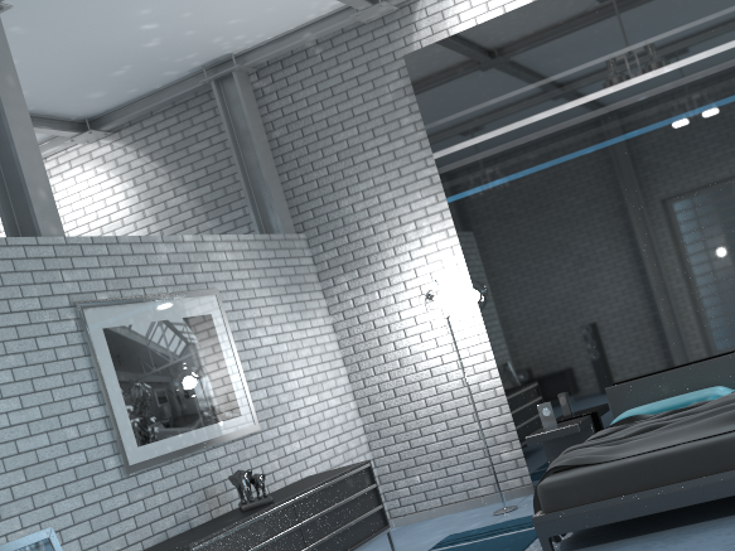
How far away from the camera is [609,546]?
229 inches

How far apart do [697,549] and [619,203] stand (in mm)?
3368

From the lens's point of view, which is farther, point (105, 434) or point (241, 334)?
point (241, 334)

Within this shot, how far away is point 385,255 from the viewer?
892 centimetres

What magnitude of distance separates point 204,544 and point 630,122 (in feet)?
13.9

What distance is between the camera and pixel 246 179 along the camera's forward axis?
912 cm

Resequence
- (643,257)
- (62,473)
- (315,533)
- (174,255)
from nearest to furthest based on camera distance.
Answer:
(62,473) → (315,533) → (174,255) → (643,257)

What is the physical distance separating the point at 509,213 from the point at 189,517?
329cm

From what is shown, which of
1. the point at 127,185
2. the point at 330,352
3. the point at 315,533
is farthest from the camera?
the point at 127,185

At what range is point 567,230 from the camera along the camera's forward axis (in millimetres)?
8143

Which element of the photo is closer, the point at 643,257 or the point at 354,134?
the point at 643,257

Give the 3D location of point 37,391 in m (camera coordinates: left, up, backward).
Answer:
(1.71, -0.61, -5.92)

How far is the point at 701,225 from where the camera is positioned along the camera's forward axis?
775 centimetres

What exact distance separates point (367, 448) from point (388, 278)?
1.39m

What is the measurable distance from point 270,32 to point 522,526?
4.26m

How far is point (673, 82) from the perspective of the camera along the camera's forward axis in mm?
7793

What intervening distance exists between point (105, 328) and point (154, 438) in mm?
702

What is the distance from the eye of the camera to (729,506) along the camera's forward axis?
5.88 metres

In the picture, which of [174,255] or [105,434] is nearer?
[105,434]

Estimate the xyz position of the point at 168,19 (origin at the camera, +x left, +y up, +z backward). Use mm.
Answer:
(1368, 1761, -7960)

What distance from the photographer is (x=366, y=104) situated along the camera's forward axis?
8930 mm

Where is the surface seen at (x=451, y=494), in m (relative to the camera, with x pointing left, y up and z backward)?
(-0.67, -1.74, -8.76)

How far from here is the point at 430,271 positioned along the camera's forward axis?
345 inches
